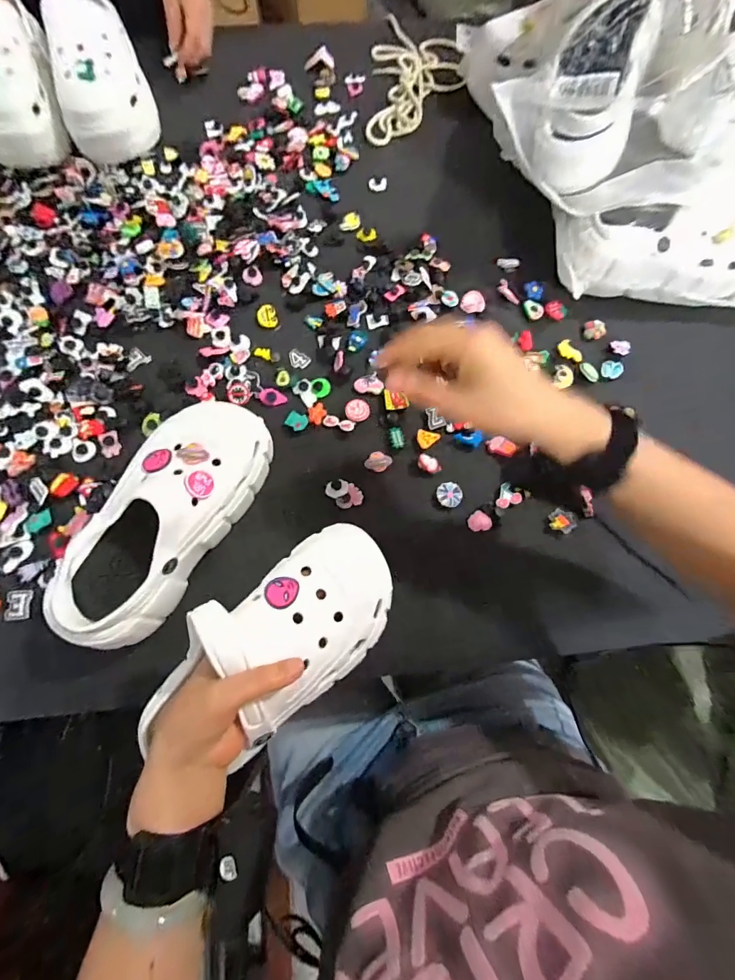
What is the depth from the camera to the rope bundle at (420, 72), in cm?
63.1
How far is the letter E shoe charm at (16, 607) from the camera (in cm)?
38.8
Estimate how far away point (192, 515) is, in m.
0.327
